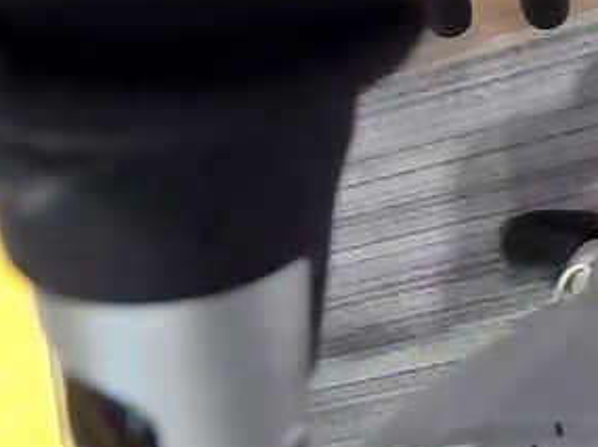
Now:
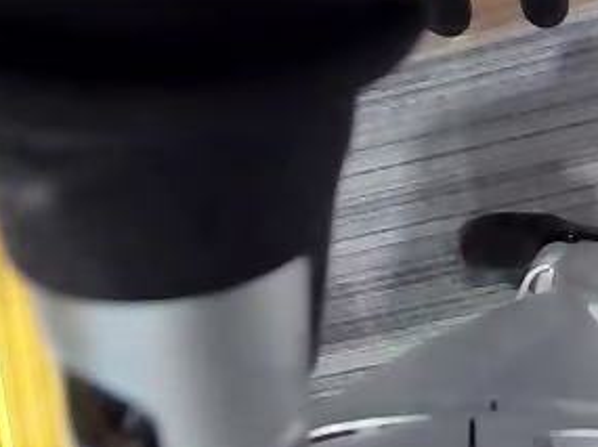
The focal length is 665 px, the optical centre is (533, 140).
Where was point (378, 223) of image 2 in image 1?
[420, 223]
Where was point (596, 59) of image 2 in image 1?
out of view
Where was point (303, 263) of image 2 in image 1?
on the gripper
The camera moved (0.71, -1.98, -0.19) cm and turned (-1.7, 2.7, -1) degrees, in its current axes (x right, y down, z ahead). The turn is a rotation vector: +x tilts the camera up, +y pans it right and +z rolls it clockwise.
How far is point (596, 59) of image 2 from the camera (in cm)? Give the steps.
Same point in image 1: out of view, so can't triangulate
Depth: about 62.4 cm
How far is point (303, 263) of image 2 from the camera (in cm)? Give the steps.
Same point in image 1: it moves with the camera, so can't triangulate
Depth: about 8.3 cm
